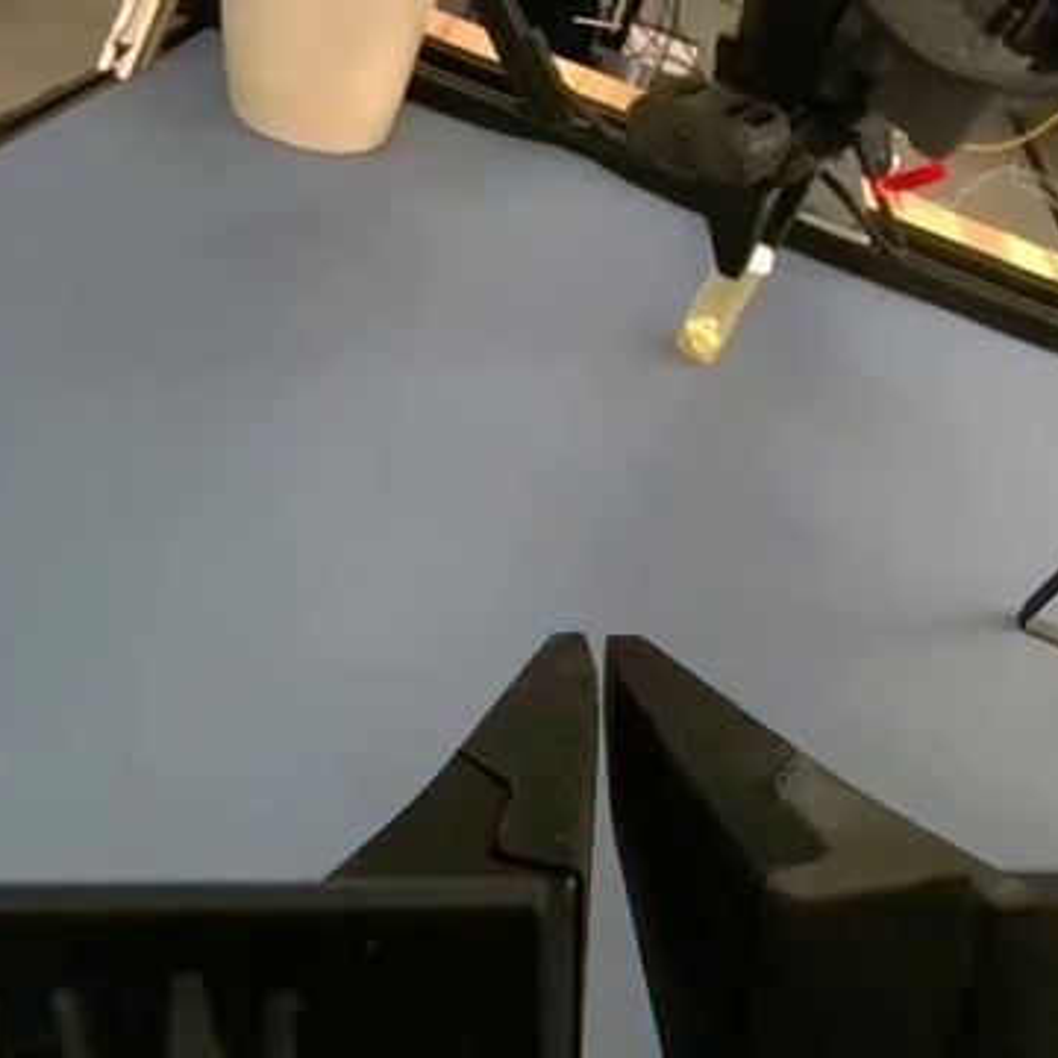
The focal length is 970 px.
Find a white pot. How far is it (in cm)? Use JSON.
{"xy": [318, 54], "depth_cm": 49.8}
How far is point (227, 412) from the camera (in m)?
0.37
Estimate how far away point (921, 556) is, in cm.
43.4
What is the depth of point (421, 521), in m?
0.36
